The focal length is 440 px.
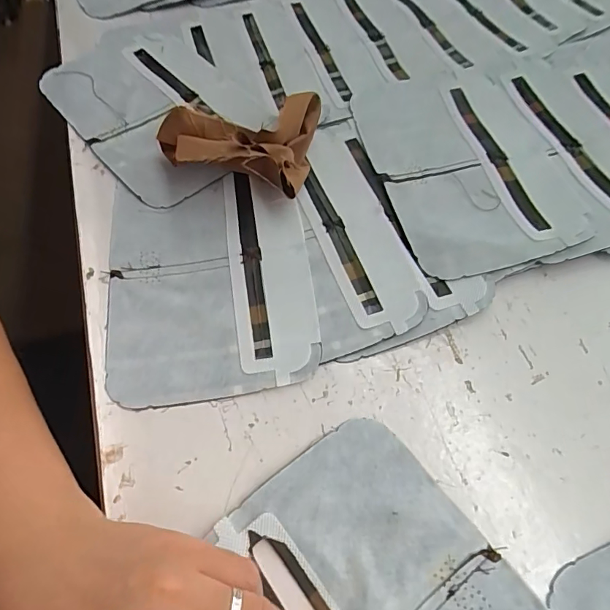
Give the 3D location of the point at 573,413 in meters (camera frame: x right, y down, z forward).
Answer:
(0.159, 0.064, 0.260)

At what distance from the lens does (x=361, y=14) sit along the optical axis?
0.418 m

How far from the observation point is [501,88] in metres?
0.366

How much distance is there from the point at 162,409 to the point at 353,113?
270mm

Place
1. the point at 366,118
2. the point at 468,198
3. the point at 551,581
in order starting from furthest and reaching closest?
the point at 366,118
the point at 468,198
the point at 551,581

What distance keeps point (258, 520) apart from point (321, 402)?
72mm

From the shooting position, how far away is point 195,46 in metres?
0.416

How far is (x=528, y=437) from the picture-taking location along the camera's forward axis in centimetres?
25.5

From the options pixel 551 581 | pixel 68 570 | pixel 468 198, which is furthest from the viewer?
pixel 468 198

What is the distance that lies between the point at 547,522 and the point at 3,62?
65.5 centimetres

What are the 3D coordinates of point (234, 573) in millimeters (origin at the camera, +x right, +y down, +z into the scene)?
(-30, 115, 190)

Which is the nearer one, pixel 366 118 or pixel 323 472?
pixel 323 472

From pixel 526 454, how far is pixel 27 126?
635mm

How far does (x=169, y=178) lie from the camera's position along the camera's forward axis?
0.335m

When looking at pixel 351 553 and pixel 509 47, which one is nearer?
pixel 351 553

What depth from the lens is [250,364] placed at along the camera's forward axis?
0.271m

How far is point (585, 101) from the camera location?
0.367 meters

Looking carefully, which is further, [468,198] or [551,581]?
[468,198]

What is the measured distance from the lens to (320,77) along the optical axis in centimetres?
40.2

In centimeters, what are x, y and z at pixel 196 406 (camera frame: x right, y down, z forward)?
(-6.4, 5.9, 26.0)

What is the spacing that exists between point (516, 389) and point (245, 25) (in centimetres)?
39.9

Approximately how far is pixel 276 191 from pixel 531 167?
19.2 cm

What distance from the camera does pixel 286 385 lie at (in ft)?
0.869
